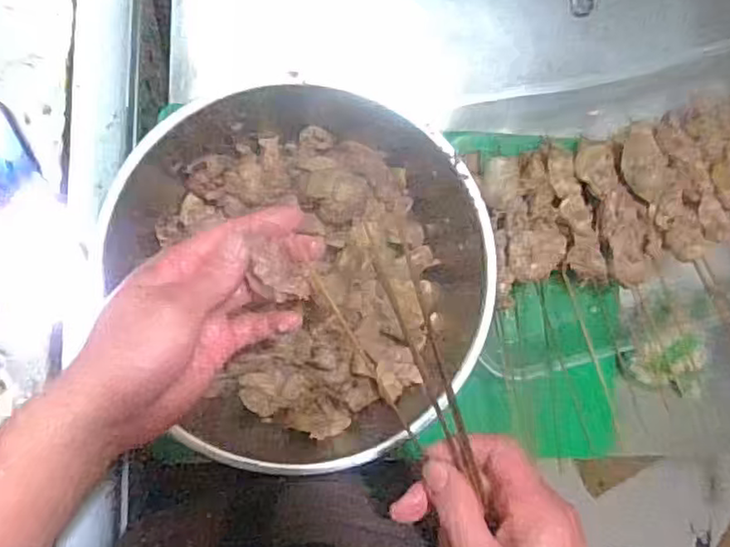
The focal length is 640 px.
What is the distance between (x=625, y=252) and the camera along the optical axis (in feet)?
1.892

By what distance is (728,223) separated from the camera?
0.623 meters

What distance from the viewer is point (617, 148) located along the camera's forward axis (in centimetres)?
61.2

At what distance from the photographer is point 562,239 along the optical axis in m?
0.583

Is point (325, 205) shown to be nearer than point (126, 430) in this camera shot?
No

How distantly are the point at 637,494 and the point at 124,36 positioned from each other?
1521 mm

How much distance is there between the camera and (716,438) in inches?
60.63

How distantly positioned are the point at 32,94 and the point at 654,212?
0.554 metres

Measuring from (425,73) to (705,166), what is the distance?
0.965ft

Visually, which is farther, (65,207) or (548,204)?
(548,204)

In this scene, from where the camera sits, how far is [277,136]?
0.576m

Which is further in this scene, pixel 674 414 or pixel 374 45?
pixel 674 414

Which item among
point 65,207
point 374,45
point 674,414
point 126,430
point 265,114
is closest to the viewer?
point 126,430

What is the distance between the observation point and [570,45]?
0.661 metres

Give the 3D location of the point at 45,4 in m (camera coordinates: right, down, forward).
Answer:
(-0.252, -0.213, 0.513)

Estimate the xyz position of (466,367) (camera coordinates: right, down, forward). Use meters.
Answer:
(0.081, 0.075, 0.510)

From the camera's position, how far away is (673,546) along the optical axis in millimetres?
1568

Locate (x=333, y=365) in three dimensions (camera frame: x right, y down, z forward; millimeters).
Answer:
(-27, 80, 557)

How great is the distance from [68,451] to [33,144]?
28.2 centimetres

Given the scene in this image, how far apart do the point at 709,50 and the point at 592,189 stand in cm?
19.5

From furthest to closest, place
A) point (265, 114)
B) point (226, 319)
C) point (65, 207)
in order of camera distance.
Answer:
1. point (265, 114)
2. point (65, 207)
3. point (226, 319)

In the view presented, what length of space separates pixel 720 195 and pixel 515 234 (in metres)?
0.223

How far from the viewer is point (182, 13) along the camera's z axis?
0.615 m
